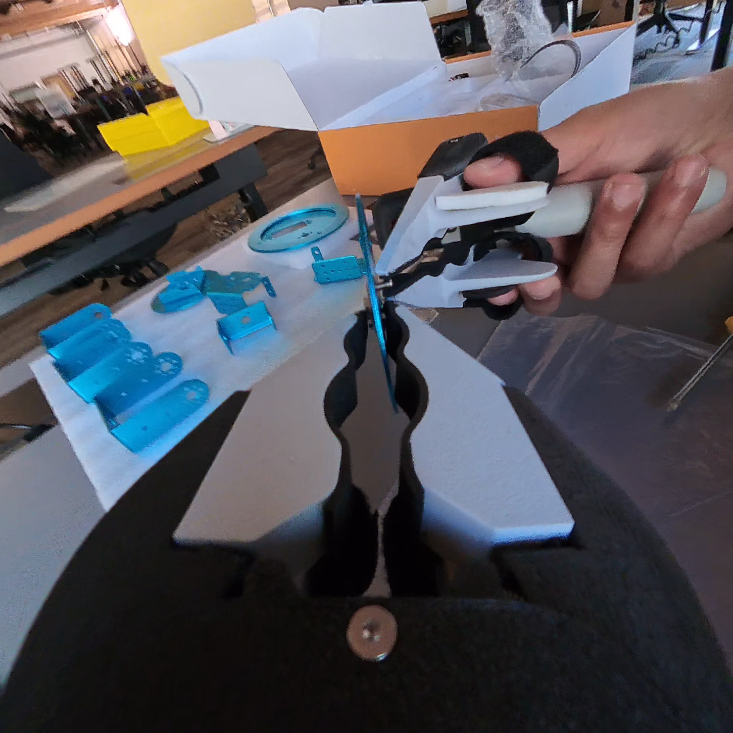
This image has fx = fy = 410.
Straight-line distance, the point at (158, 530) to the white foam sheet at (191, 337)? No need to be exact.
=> roughly 349 millimeters
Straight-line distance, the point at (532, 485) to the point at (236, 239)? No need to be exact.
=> roughly 555 millimeters
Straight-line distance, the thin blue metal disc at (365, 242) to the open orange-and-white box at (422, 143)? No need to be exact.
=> roughly 366 millimeters
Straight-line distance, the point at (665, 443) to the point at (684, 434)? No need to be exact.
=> roughly 11 millimeters
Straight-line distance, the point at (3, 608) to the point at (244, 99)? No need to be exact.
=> roughly 605 millimeters
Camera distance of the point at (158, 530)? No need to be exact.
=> roughly 68 millimeters
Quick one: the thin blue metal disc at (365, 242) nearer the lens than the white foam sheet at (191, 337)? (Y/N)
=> Y
